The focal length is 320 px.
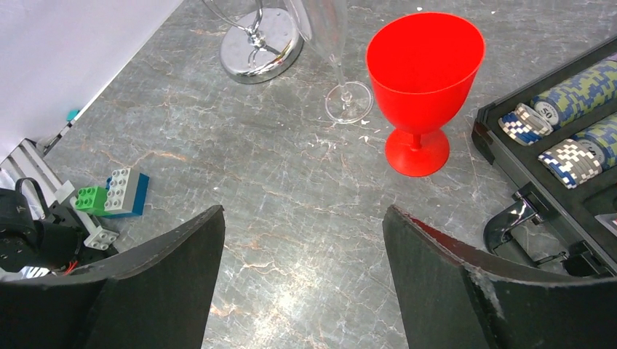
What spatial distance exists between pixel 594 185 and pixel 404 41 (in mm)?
206

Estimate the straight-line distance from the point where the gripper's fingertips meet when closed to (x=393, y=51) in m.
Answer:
0.191

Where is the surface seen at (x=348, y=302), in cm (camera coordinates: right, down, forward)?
(4.5, 13.8, 34.2)

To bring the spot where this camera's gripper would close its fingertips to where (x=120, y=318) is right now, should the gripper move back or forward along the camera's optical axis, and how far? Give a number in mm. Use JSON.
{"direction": "back", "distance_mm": 84}

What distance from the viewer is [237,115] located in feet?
1.602

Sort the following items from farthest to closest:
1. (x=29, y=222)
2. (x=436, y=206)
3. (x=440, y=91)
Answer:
1. (x=29, y=222)
2. (x=436, y=206)
3. (x=440, y=91)

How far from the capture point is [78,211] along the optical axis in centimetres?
48.4

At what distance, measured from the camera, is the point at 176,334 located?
92mm

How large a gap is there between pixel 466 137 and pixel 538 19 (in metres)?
0.192

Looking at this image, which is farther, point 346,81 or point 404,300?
point 346,81

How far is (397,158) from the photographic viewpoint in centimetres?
38.2

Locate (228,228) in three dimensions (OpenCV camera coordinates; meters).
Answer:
(-0.104, 0.071, 0.419)

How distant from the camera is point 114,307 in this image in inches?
2.48

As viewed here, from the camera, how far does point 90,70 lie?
64.6 cm

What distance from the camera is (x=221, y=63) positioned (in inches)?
20.44

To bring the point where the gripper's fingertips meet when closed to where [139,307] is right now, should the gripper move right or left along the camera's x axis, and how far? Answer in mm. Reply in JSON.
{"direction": "left", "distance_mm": 37}

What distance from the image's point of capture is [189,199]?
0.456 meters

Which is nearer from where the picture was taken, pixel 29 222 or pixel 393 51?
pixel 393 51

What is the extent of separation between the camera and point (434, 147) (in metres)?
0.373

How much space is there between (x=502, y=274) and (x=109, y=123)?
65.9 centimetres

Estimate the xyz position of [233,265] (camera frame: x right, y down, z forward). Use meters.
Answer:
(-0.092, 0.113, 0.397)

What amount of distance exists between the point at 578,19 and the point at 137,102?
67.6 cm

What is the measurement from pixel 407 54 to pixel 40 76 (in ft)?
2.248

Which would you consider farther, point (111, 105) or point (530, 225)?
point (111, 105)

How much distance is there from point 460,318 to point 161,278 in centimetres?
7.6

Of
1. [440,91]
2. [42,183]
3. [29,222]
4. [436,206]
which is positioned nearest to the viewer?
[440,91]

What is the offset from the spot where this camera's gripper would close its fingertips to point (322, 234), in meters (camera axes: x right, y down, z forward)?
(0.021, 0.054, 0.229)
